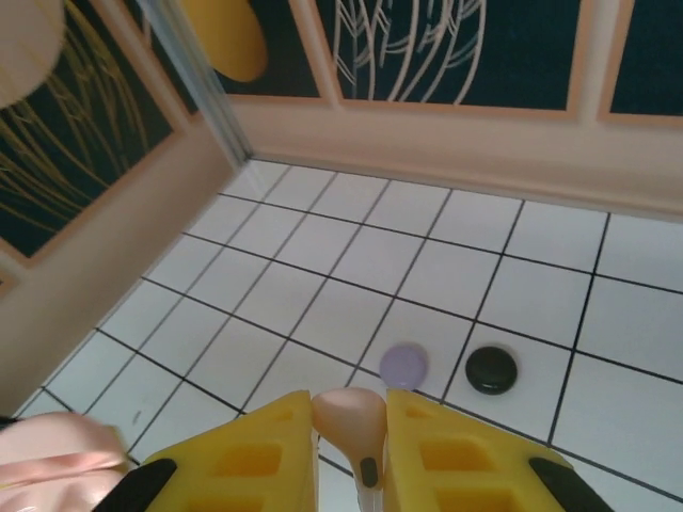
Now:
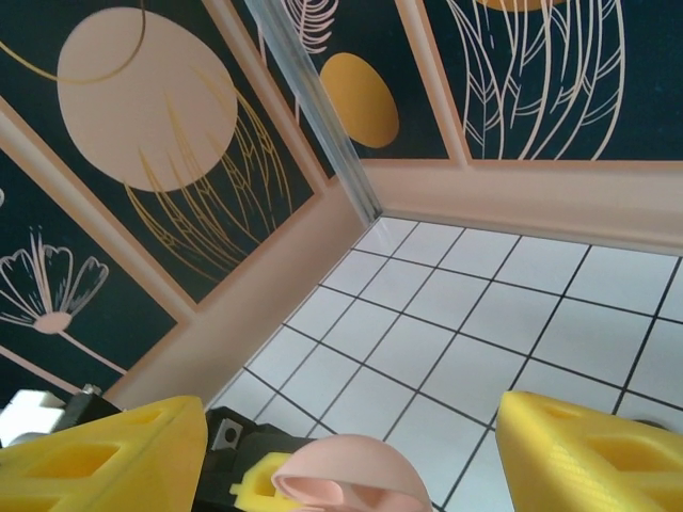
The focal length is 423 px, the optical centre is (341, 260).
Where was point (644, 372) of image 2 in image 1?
[492, 304]
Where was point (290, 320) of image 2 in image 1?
[151, 273]
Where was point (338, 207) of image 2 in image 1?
[204, 148]
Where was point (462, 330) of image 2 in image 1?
[333, 274]
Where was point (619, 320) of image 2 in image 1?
[474, 258]
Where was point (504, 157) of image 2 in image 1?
[374, 98]
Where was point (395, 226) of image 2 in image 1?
[267, 170]
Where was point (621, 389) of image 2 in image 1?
[472, 321]
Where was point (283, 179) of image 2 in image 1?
[134, 112]
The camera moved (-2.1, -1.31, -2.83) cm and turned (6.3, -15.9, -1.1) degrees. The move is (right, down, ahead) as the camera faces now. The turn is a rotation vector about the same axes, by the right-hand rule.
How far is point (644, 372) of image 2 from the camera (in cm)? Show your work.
Same point in image 1: (492, 304)
Lens distortion: small
With the camera's turn undone = (492, 304) rotated by (-6.3, 15.9, 1.1) degrees = (647, 368)
Disparity in y = 368 - 372 = -4 px, too small to triangulate
Depth by eye: about 43.0 cm
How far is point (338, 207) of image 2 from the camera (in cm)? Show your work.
Same point in image 1: (204, 148)
Lens distortion: small
With the camera's turn undone = (204, 148) rotated by (-6.3, 15.9, 1.1) degrees = (329, 200)
Disparity in x = 329 - 338 = -9 px, too small to triangulate
Depth by eye: about 88.8 cm
